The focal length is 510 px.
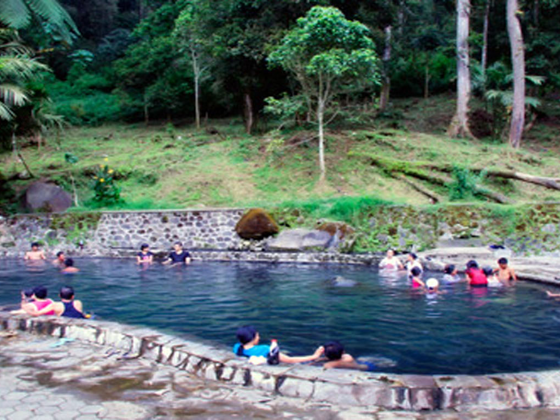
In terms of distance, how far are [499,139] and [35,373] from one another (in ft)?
81.6

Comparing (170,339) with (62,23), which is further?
(62,23)

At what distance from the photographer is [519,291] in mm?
9616

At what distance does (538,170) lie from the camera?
20561 mm

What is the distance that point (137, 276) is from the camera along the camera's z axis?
41.6ft

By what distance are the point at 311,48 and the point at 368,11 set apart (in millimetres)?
5237

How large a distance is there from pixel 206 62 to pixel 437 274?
60.1ft

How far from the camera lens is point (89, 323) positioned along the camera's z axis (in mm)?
6392

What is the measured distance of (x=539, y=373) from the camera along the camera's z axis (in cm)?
448

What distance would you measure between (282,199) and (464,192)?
253 inches

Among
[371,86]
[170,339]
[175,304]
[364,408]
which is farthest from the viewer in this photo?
[371,86]

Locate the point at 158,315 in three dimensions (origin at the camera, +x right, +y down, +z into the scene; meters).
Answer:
(-2.02, 1.77, 8.54)

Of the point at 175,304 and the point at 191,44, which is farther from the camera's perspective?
the point at 191,44

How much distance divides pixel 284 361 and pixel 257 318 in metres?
2.83

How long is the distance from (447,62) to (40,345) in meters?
34.9

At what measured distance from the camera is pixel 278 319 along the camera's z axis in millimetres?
8104

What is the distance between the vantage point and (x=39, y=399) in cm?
425

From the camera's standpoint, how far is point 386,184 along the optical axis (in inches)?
769

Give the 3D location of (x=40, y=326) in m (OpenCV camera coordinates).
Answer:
(-3.05, 1.48, 6.53)

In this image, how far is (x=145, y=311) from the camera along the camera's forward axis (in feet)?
29.0

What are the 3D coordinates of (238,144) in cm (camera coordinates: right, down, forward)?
(-198, -312, 2411)

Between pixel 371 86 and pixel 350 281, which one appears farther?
pixel 371 86

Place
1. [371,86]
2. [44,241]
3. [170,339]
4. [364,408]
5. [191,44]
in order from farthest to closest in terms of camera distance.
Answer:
[191,44]
[371,86]
[44,241]
[170,339]
[364,408]
